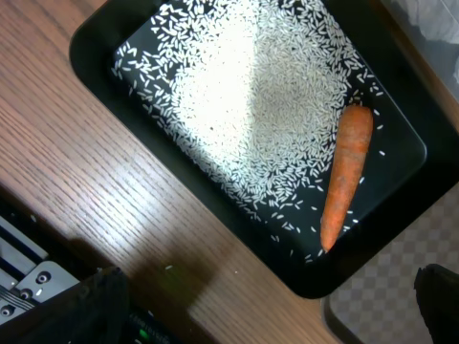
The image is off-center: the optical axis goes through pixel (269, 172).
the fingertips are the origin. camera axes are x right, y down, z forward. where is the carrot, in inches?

(2.8, -2.8, 6.1)

